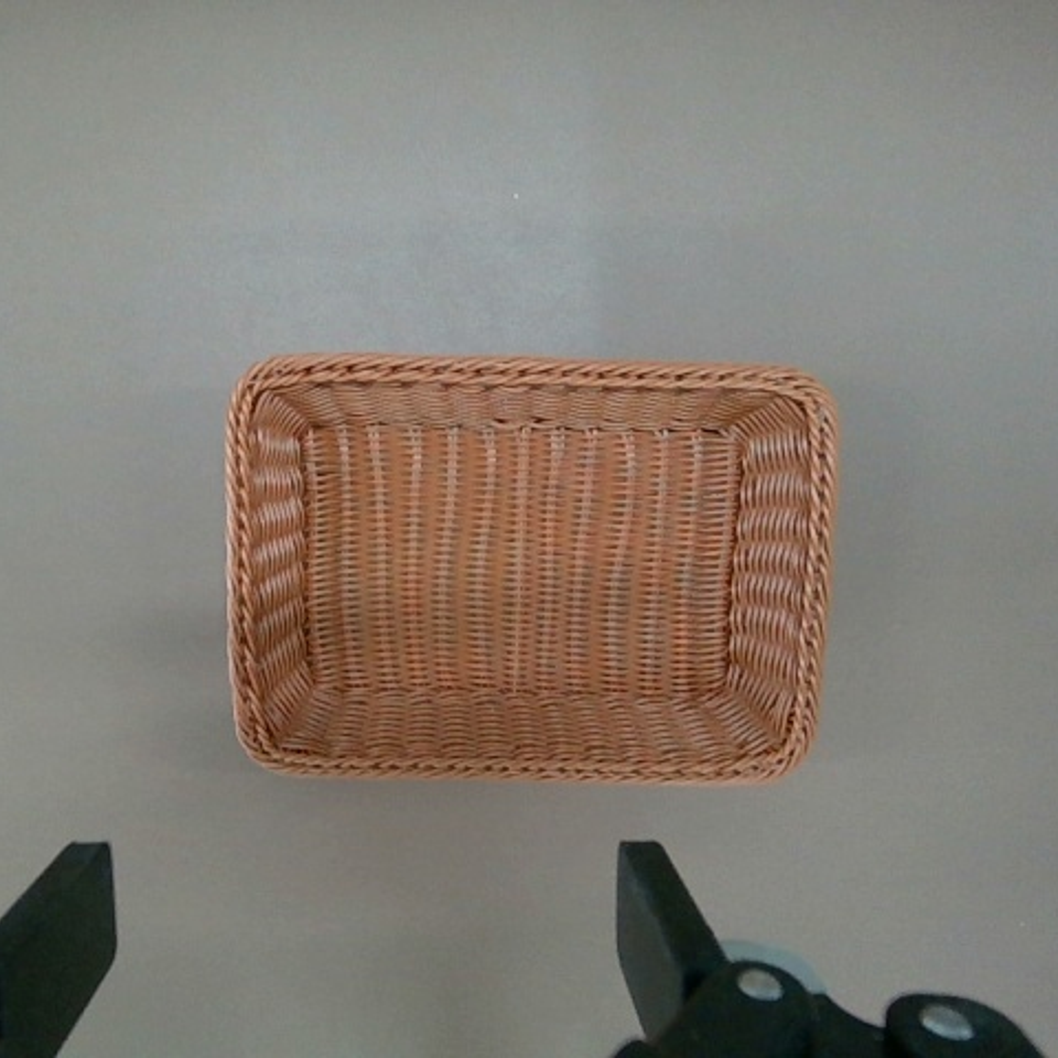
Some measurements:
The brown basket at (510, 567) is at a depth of 54.2 cm.
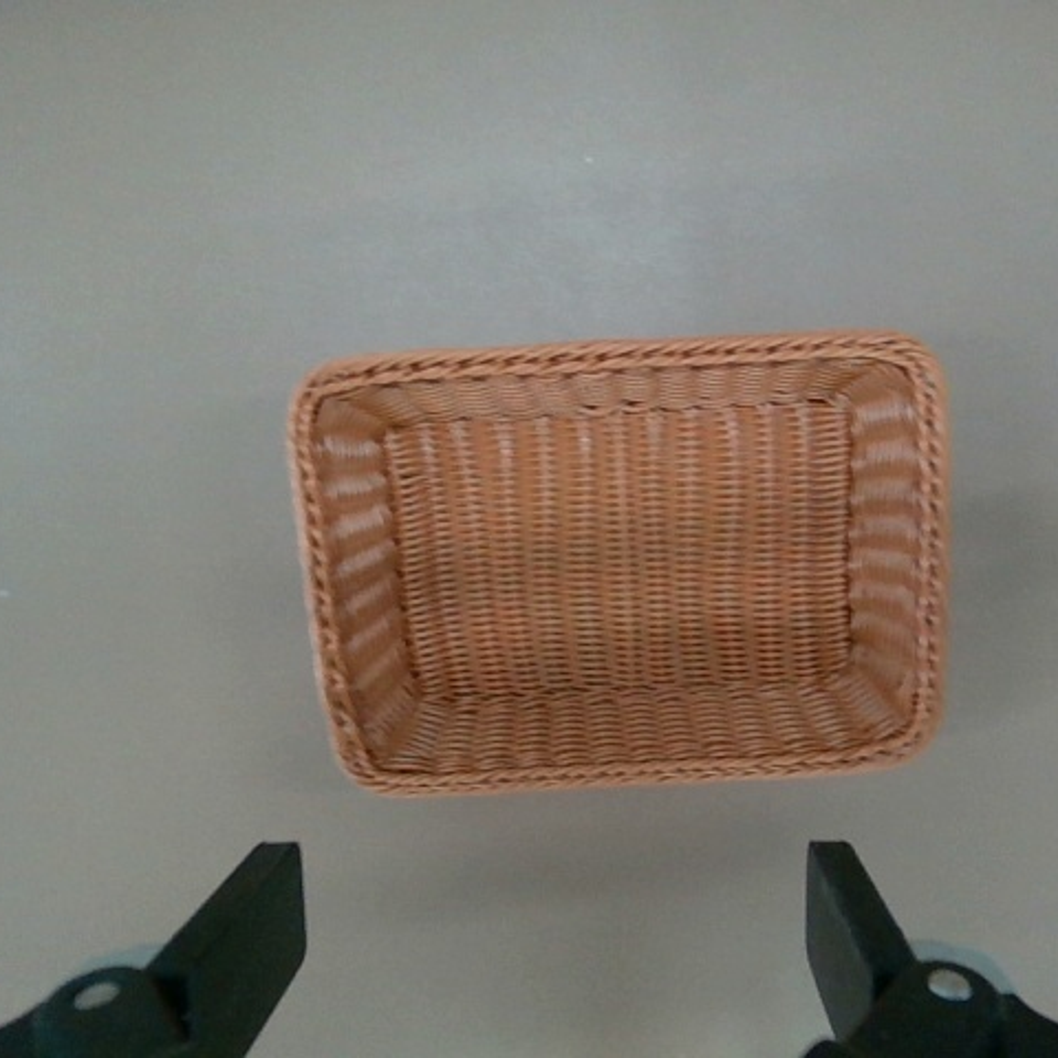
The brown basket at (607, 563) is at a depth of 51.4 cm.
